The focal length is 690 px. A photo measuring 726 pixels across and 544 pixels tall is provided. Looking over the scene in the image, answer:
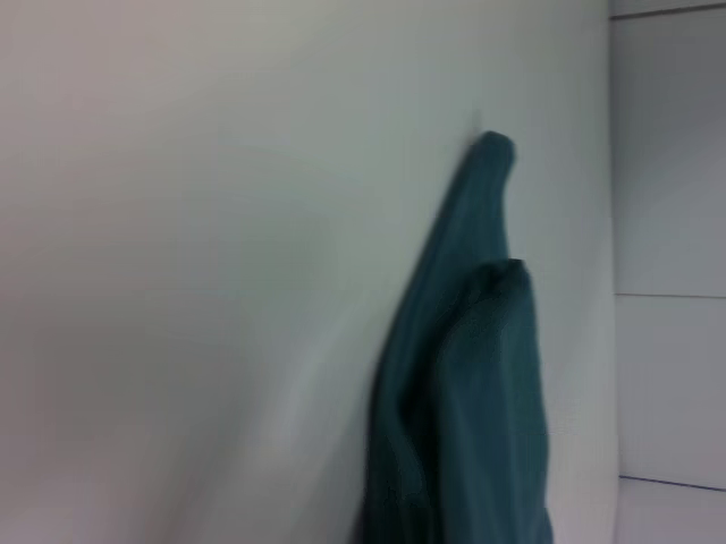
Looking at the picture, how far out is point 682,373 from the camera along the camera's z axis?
105.6cm

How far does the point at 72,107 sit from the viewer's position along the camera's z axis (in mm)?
106

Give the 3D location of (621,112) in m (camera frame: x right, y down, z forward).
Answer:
(0.338, -0.210, 0.887)

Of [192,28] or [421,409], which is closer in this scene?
[192,28]

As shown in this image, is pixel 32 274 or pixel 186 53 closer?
pixel 32 274

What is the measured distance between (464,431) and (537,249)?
0.871 ft

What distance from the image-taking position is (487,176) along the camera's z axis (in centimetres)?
30.8

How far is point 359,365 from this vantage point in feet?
0.674

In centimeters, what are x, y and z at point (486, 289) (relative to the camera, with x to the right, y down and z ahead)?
(5.5, 0.5, 29.3)

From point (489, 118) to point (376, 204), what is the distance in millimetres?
155

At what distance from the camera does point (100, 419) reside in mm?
112

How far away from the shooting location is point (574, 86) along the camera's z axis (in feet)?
2.015

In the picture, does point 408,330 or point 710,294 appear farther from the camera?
point 710,294

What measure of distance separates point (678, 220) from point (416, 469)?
83.0 cm

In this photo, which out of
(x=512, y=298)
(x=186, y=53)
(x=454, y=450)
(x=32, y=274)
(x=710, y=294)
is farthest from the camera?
(x=710, y=294)

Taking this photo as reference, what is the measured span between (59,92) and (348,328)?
11.2cm

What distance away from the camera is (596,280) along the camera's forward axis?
81.0cm

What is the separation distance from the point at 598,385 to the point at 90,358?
83.1cm

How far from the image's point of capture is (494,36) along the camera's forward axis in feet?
1.156

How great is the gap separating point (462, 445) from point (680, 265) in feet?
2.788

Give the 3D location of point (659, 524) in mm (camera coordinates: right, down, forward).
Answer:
(492, 401, 1128)

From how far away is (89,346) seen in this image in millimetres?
109

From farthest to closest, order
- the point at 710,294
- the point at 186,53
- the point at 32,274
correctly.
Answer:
the point at 710,294
the point at 186,53
the point at 32,274
